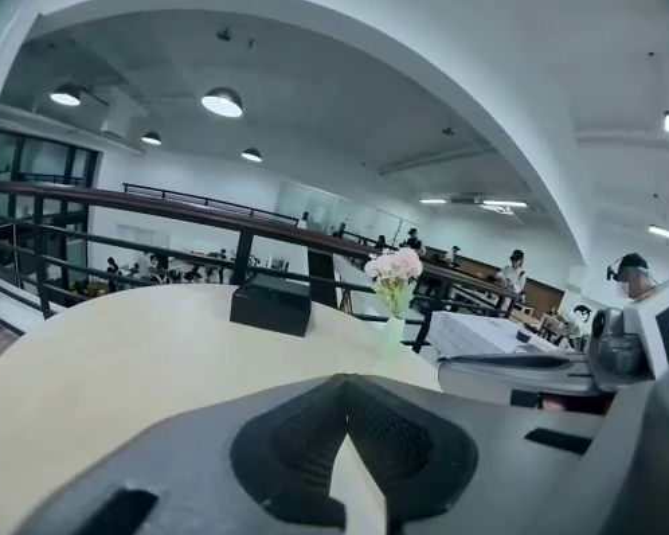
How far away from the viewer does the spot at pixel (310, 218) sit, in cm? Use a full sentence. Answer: The spot at pixel (310, 218) has a depth from the camera of 565.2 cm.
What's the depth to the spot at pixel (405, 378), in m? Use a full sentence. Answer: The z-distance from the camera to the spot at pixel (405, 378) is 0.432 m.
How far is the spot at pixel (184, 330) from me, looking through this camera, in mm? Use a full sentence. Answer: The camera is separated from the spot at pixel (184, 330) by 376 mm.
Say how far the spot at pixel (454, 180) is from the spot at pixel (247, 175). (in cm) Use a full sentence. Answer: The Euclidean distance from the spot at pixel (454, 180) to the spot at pixel (247, 175) measures 505.1 cm.
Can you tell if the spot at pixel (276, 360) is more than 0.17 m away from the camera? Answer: Yes
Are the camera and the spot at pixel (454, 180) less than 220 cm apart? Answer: No
